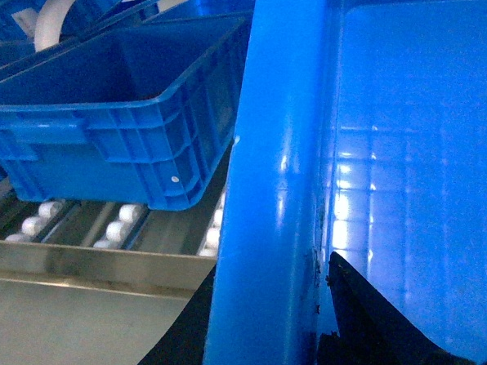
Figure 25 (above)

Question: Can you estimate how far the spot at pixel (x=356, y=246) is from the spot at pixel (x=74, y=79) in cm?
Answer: About 66.1 cm.

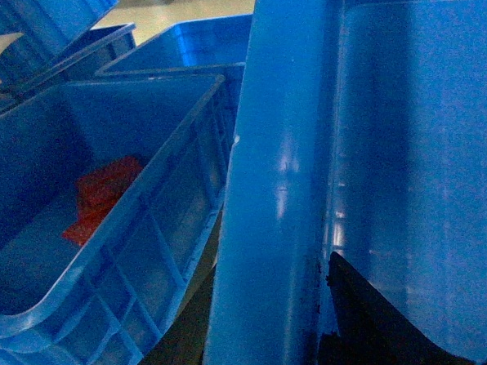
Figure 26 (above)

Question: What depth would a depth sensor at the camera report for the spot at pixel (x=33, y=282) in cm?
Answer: About 44.0 cm.

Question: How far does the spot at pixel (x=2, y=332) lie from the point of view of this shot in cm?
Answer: About 18.7 cm.

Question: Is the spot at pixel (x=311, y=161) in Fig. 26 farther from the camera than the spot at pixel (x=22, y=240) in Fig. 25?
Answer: No.

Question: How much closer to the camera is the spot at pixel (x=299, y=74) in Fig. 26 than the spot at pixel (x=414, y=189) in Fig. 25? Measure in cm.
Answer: 13.8 cm.

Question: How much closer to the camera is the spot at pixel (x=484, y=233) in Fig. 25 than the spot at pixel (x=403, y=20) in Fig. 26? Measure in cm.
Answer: 6.5 cm.

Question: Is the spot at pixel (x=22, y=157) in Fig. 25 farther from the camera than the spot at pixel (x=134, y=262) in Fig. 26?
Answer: Yes.

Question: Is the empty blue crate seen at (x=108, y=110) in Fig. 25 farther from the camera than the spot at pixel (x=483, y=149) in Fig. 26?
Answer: Yes.

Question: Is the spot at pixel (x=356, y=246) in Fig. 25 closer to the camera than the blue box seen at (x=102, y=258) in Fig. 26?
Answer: Yes.

